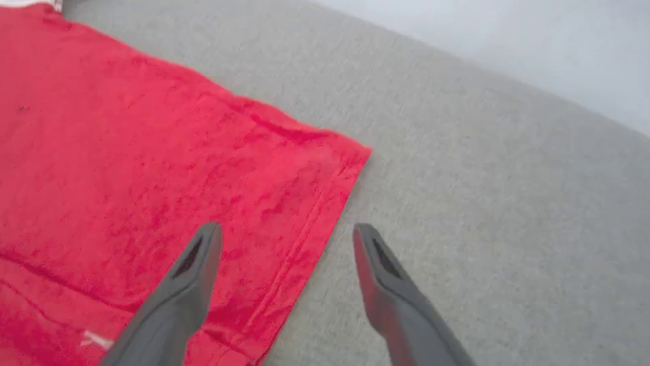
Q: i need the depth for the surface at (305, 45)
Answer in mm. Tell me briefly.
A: Roughly 315 millimeters from the viewpoint.
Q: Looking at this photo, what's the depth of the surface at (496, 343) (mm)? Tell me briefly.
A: 201 millimeters.
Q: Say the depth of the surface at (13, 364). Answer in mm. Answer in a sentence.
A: Its depth is about 150 millimeters.
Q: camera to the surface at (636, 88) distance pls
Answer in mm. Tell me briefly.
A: 398 millimeters.
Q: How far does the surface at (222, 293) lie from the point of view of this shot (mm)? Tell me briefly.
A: Roughly 182 millimeters from the viewpoint.
